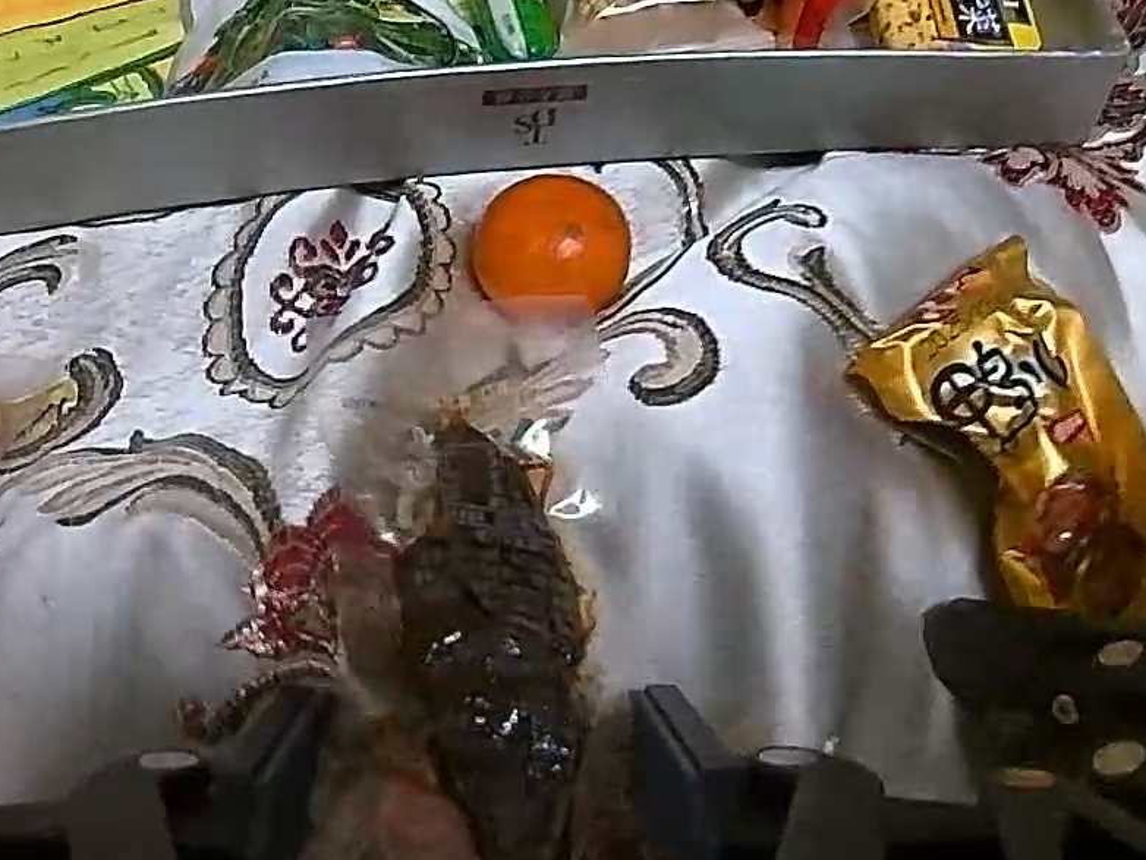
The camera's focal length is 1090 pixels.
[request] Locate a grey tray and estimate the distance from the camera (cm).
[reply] (471, 122), 24.3 centimetres
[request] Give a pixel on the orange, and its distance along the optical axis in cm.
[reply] (553, 238), 22.4 centimetres
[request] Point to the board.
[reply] I can't see the board here.
